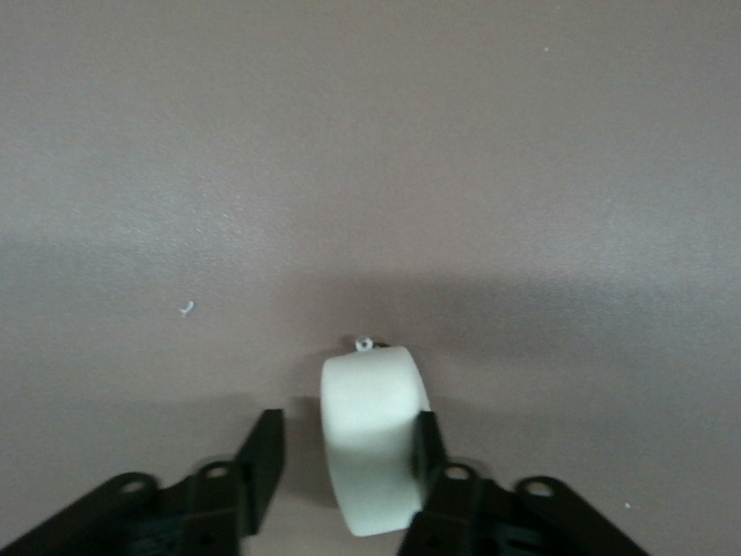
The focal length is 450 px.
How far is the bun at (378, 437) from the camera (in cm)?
14.9
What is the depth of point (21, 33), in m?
0.171
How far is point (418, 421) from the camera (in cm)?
14.9
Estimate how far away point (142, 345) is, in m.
0.177
